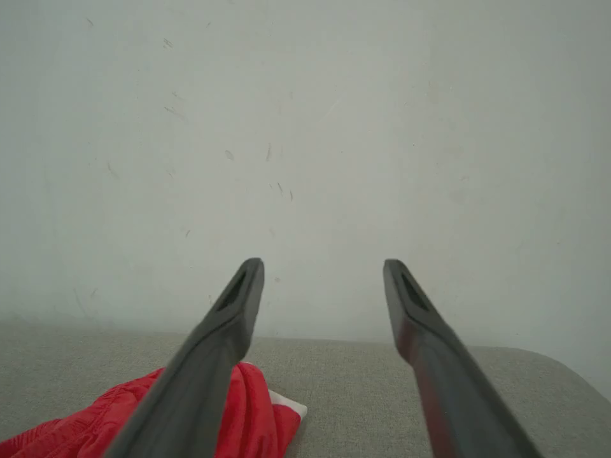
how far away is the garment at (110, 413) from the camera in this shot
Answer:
Approx. 239 millimeters
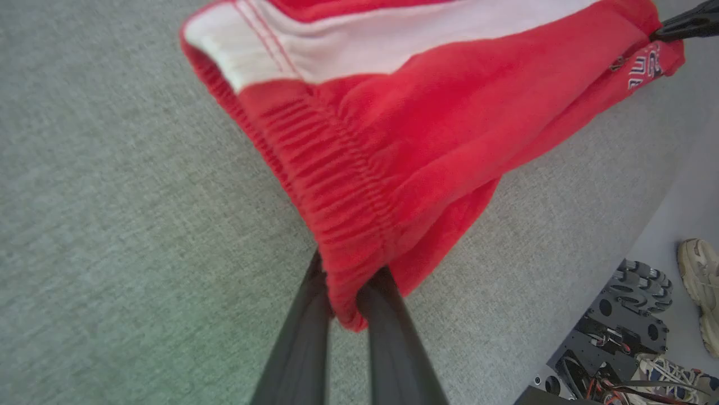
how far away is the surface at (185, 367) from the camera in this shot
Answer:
Approx. 97 millimeters
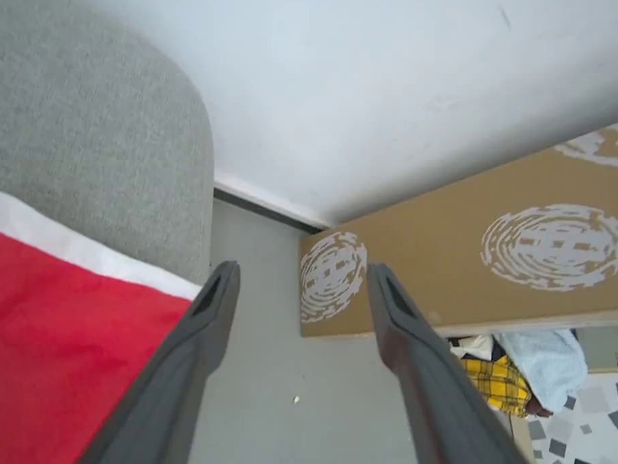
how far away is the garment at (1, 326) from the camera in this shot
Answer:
Approx. 140 millimeters
